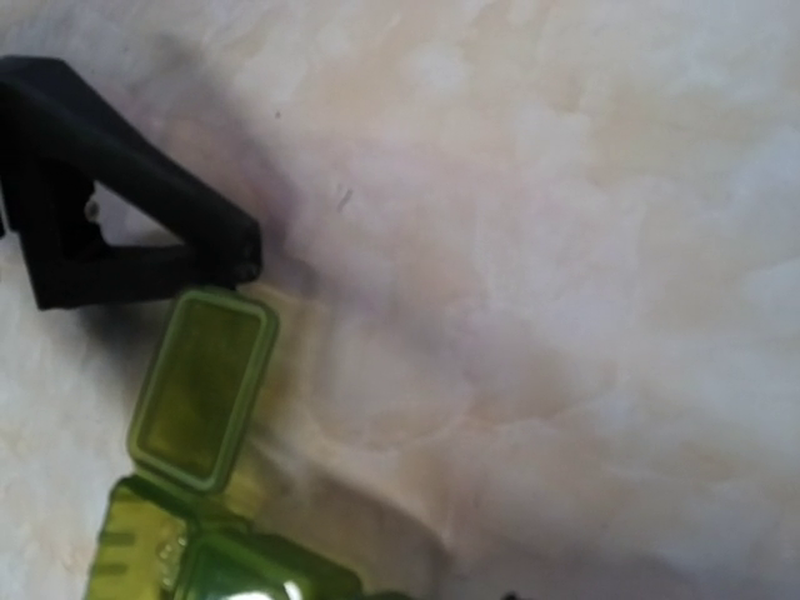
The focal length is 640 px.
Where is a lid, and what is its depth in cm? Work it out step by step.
Location: (206, 369)
Edges: (169, 479), (232, 293)
Apparent size = √((232 − 169)² + (479 − 293)²) = 196 px
Real size ≈ 4.1 cm
Distance from the camera = focal length × real size / apparent size = 640 × 4.1 / 196 = 13.4 cm
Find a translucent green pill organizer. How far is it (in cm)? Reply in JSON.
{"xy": [170, 543], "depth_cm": 11.7}
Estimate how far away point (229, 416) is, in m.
0.124
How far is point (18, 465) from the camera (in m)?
0.180
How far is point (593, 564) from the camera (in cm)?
10.2
